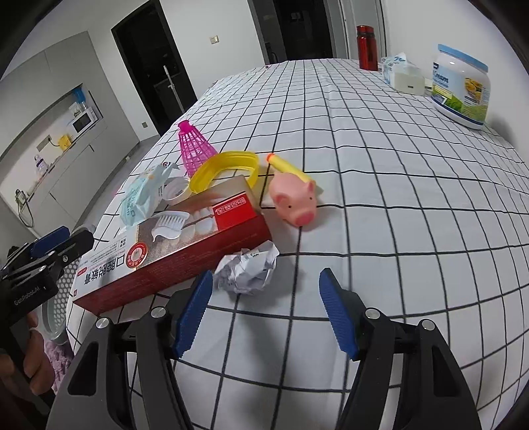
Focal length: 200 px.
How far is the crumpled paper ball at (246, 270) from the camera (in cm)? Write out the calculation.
Physical span ≈ 2.8 cm
Endpoints: (240, 252), (253, 291)
Apparent span = √((253 - 240)² + (291 - 252)²) = 41 px
Depth = focal length × physical span / apparent span = 200 × 2.8 / 41 = 13.7 cm
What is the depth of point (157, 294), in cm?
15.2
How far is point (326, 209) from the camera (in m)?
0.168
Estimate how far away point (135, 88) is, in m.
1.852
